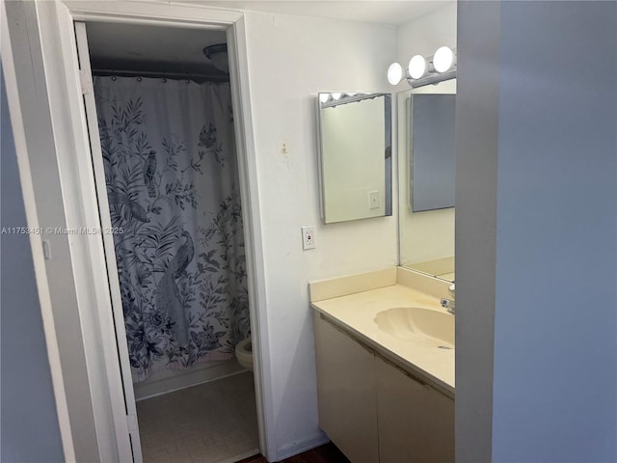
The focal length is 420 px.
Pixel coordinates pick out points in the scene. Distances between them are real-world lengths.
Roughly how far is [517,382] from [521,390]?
29mm

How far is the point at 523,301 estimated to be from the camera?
0.88m

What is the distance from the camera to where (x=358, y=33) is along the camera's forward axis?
2.04 m

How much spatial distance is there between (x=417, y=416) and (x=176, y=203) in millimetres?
1946

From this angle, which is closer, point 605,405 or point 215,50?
point 605,405

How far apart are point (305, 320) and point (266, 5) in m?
1.44

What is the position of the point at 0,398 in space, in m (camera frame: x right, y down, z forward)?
(-0.28, 0.15, 0.39)

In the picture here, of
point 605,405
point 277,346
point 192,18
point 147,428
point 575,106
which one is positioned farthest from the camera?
point 147,428

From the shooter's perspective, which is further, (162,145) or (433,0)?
(162,145)

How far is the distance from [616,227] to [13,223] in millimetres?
1181

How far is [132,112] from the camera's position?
257cm

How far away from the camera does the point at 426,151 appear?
214 cm

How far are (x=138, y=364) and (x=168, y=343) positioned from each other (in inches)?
8.5

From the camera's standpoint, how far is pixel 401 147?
2.24 metres

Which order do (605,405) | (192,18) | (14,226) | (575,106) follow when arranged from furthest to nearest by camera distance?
(192,18) → (605,405) → (575,106) → (14,226)

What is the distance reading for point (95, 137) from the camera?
1745 mm

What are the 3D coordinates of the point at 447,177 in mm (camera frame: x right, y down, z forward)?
(676, -264, 2059)

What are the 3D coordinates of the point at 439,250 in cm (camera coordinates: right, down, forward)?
(65, 9, 211)

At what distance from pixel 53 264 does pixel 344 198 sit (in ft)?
4.26

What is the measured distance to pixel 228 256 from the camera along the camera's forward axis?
2945mm

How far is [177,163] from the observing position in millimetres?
2715

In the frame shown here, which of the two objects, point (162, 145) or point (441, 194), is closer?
point (441, 194)

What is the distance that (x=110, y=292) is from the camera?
1.81m
